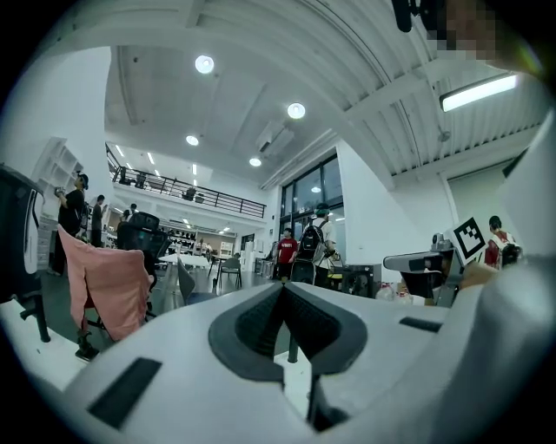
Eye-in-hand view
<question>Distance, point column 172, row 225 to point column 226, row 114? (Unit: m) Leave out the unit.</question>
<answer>5.31</answer>
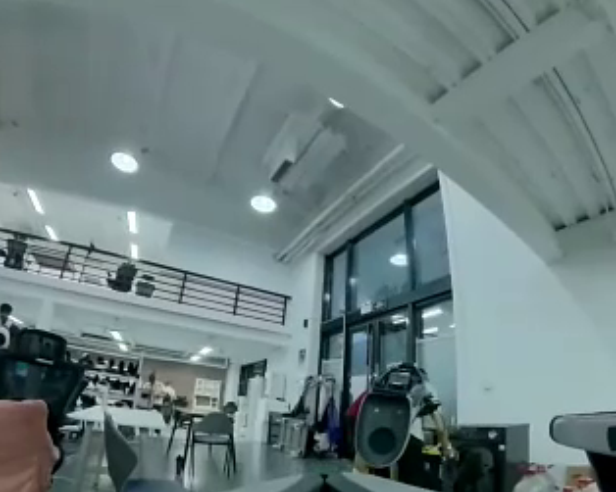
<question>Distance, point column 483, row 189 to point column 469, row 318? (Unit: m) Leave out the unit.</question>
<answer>1.82</answer>
